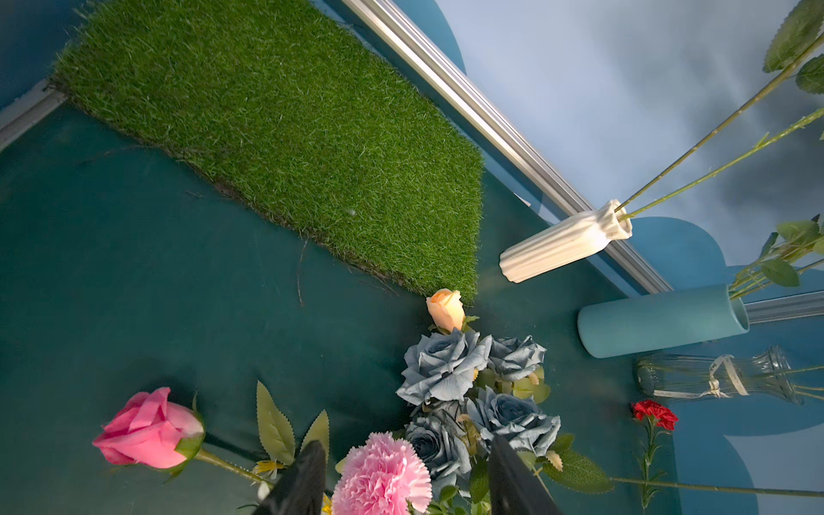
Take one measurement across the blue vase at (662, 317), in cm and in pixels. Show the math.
Actual size ≈ 8.3 cm
Endpoints: (658, 293), (667, 347)
Apparent size = √((667 - 658)² + (347 - 293)²) = 55 px
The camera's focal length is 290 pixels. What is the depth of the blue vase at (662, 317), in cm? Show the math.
Depth = focal length · actual size / apparent size = 290 · 8.3 / 55 = 43.8 cm
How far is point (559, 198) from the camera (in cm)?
52.7
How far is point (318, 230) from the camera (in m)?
0.323
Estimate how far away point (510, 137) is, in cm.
45.9
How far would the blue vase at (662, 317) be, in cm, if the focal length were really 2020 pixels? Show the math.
Depth = focal length · actual size / apparent size = 2020 · 8.3 / 55 = 304.8 cm
